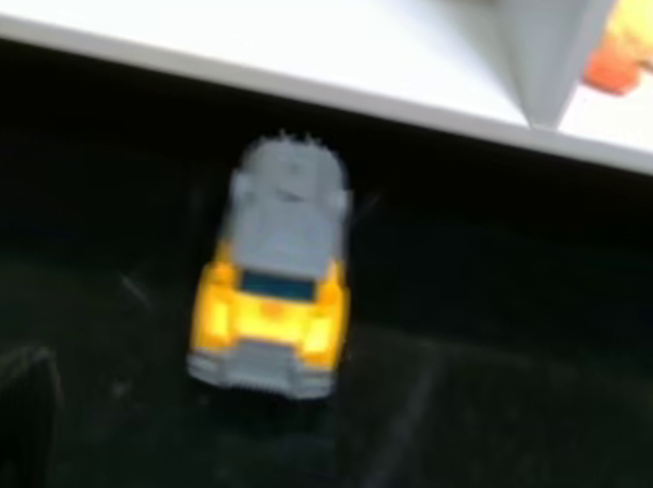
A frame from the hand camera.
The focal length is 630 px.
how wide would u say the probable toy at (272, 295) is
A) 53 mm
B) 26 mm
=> A)
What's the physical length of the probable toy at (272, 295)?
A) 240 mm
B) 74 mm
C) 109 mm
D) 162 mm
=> C)
